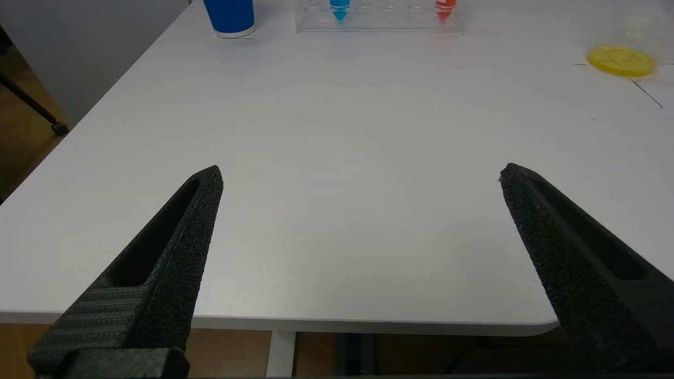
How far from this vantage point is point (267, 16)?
1.806ft

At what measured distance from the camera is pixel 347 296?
25.4 cm

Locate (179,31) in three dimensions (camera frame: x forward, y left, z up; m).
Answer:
(0.529, 0.237, 0.238)

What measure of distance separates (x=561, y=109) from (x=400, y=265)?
0.924ft

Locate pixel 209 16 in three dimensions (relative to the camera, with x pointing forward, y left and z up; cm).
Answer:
(50.8, 18.5, 25.1)

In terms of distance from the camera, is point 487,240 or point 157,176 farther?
point 157,176

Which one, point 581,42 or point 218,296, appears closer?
point 218,296

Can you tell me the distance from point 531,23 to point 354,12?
10.32 inches

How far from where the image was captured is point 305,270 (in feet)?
0.881

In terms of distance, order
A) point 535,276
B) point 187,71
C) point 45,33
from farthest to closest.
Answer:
point 45,33 > point 187,71 > point 535,276

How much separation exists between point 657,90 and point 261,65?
19.01 inches

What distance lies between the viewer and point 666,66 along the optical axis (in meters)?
0.437

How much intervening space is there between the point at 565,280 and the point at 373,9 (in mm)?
527

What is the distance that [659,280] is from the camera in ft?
0.237

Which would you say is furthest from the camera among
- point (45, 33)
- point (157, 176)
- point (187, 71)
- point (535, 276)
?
point (45, 33)

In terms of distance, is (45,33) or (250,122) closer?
(250,122)

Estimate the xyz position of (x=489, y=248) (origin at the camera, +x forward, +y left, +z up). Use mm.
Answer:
(278, -120, -46)

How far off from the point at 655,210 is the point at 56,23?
105.0cm

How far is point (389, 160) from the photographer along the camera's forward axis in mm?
346

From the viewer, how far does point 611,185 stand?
32.1 centimetres

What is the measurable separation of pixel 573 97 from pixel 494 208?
21.3cm

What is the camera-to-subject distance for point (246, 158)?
1.163ft

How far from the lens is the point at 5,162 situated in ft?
5.193
